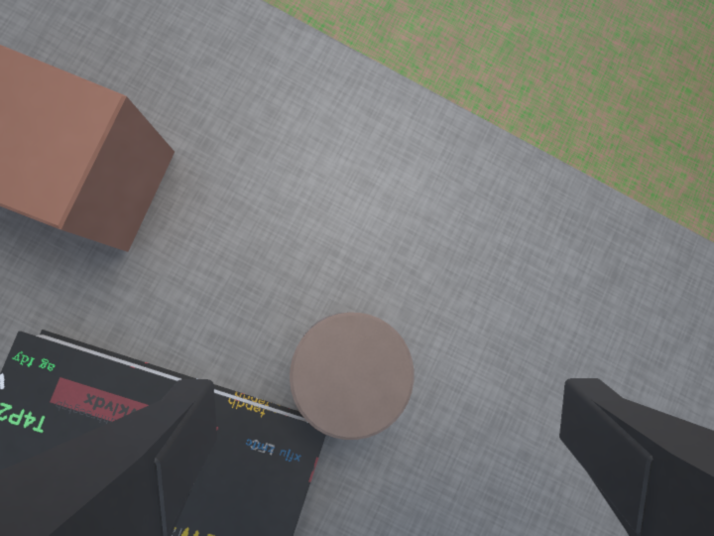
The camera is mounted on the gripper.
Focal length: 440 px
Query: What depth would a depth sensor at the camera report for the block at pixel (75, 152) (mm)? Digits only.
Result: 153
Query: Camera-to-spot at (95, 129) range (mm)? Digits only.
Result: 155
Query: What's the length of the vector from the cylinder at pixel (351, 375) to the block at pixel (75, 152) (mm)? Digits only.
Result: 126
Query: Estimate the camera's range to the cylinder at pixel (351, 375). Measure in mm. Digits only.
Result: 166
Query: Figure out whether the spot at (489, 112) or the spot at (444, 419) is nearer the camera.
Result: spot at (444, 419)
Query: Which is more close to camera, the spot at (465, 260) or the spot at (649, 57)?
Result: spot at (465, 260)
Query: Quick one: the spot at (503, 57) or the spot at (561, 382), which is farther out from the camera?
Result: spot at (503, 57)
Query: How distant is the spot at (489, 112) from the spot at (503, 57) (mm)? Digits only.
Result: 142
